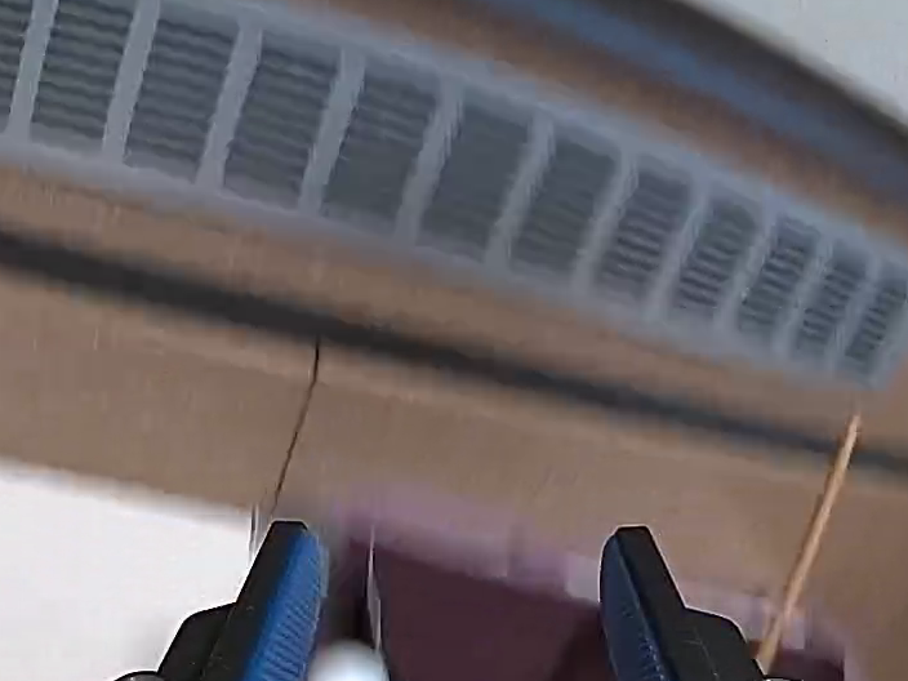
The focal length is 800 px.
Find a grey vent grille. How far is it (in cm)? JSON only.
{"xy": [98, 70], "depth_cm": 24.4}
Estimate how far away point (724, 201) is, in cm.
31.4
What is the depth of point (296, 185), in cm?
27.8
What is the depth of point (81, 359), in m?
0.297
